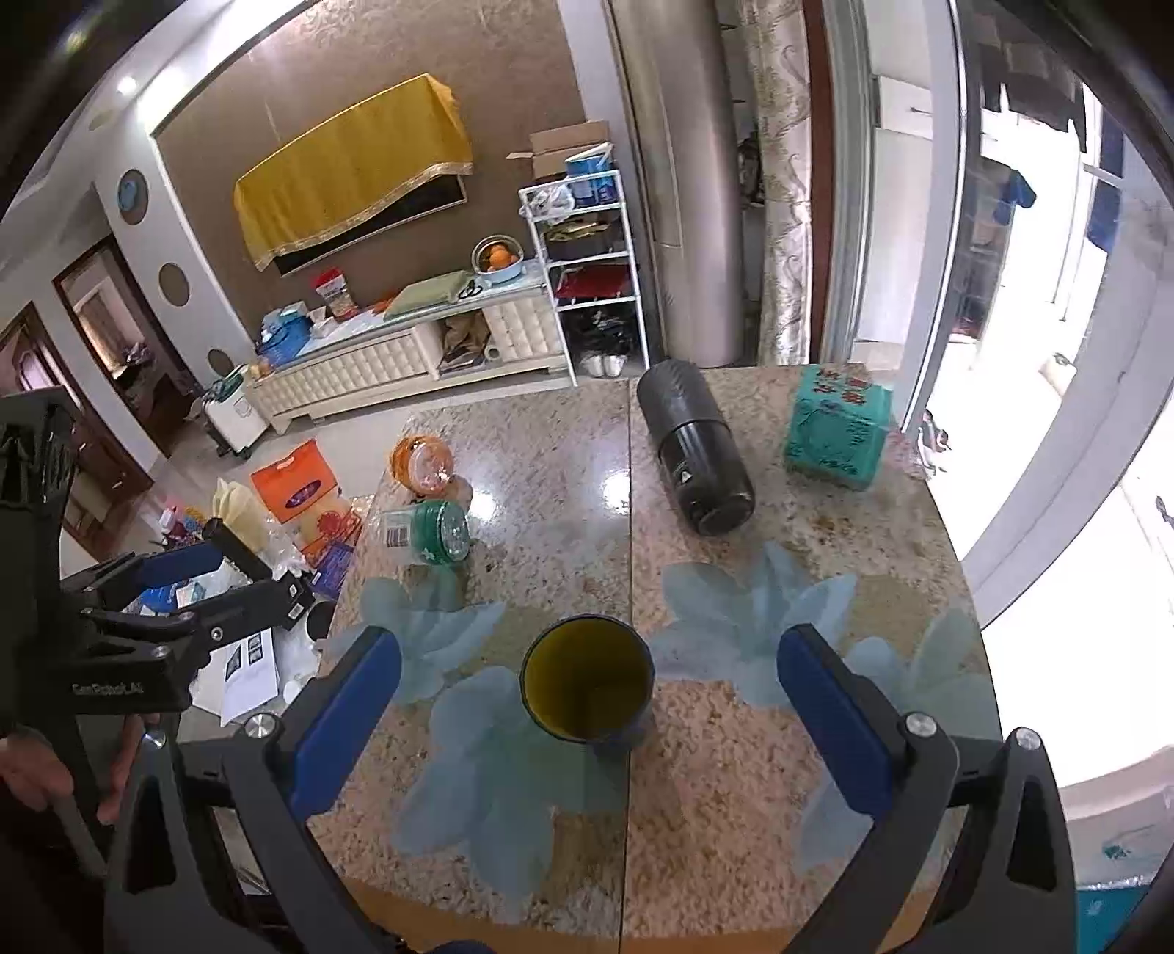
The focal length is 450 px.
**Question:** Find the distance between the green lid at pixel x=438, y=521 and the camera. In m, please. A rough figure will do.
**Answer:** 0.36 m

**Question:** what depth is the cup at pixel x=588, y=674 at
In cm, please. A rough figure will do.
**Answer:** 28 cm

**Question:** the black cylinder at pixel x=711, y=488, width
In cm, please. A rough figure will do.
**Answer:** 6 cm

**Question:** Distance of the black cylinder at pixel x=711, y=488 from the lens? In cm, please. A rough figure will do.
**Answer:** 32 cm

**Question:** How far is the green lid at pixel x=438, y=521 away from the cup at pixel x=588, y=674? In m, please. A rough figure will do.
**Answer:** 0.18 m

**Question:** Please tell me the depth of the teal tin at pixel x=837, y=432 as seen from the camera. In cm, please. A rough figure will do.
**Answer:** 31 cm

